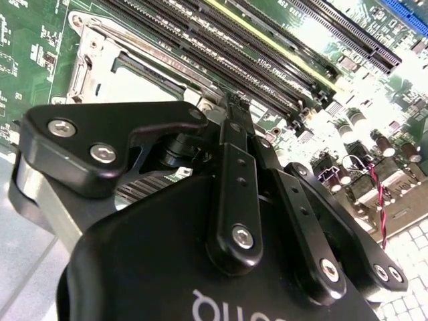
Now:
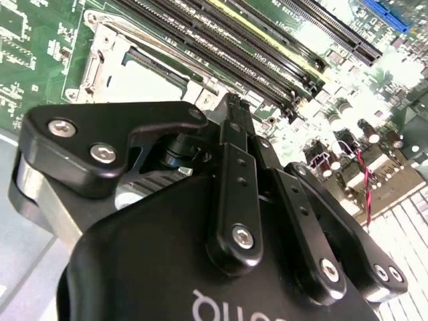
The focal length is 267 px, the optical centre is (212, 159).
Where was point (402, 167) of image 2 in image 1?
[419, 183]
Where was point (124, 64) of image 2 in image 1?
[113, 71]
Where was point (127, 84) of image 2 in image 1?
[118, 93]
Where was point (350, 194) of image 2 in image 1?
[361, 210]
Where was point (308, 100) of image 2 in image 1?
[317, 111]
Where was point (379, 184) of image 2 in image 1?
[393, 200]
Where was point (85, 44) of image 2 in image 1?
[71, 49]
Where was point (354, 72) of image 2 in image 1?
[369, 80]
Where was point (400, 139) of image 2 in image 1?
[418, 152]
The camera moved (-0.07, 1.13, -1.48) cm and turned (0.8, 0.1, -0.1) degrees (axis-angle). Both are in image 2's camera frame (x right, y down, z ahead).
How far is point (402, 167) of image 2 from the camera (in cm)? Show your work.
Same point in image 1: (419, 183)
Lens distortion: small
Corrected for the turn = (419, 183) rotated by (-0.8, -0.1, 0.1) degrees = (418, 187)
Disparity in y = 187 - 167 = 20 px
Pixels from centre = 187 - 159 = 28 px
Depth = (focal length · move down - pixels from centre · move ahead) / disparity = (267 · 1.13 - 28 · (-1.48)) / 20 = (301.71 - (-41.44)) / 20 = 343.15 / 20 = 17.2 cm
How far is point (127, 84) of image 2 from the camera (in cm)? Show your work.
Same point in image 1: (118, 93)
Lens distortion: small
Corrected for the turn = (118, 93) rotated by (-0.8, -0.1, 0.1) degrees = (118, 97)
Disparity in y = 97 - 84 = 13 px
Pixels from centre = 97 - 159 = -62 px
Depth = (focal length · move down - pixels from centre · move ahead) / disparity = (267 · 1.13 - (-62) · (-1.48)) / 13 = (301.71 - 91.76) / 13 = 209.95 / 13 = 16.1 cm
